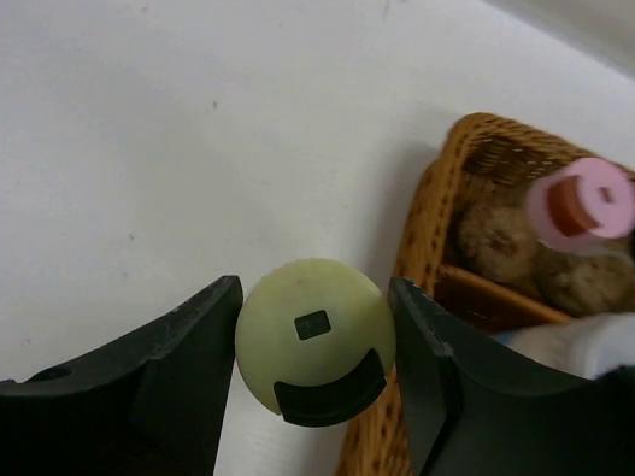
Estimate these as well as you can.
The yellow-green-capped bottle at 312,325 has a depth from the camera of 0.129 m.
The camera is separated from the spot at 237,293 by 0.148 m.
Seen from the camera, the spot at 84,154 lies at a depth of 0.311 m.
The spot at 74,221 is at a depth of 0.297 m.
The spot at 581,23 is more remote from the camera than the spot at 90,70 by 0.117 m.
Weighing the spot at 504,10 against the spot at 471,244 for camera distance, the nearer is the spot at 471,244.
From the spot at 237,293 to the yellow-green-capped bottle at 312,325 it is 0.031 m.
